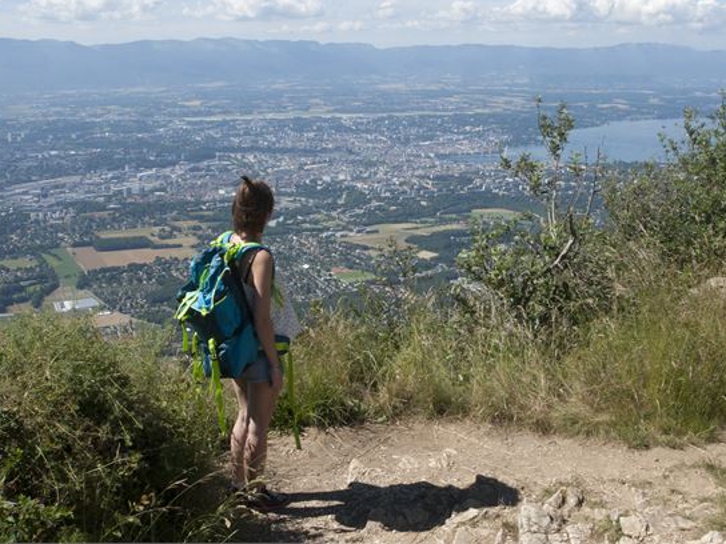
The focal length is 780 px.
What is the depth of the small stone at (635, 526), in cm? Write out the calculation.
Edges: (619, 526), (648, 526)
True size ≈ 11.7 cm
Apparent size = 648 - 619 = 29 px
Depth = focal length · true size / apparent size = 780 · 11.7 / 29 = 314.7 cm
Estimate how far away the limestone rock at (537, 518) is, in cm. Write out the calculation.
Edges: (518, 520), (552, 520)
True size ≈ 14.5 cm
Apparent size = 552 - 518 = 34 px
Depth = focal length · true size / apparent size = 780 · 14.5 / 34 = 332.6 cm
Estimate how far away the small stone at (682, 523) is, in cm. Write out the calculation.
Edges: (667, 518), (696, 527)
True size ≈ 12.5 cm
Apparent size = √((696 - 667)² + (527 - 518)²) = 30 px
Depth = focal length · true size / apparent size = 780 · 12.5 / 30 = 325.0 cm
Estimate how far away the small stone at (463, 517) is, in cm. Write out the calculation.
Edges: (445, 525), (481, 510)
True size ≈ 17.9 cm
Apparent size = √((481 - 445)² + (525 - 510)²) = 39 px
Depth = focal length · true size / apparent size = 780 · 17.9 / 39 = 358.0 cm
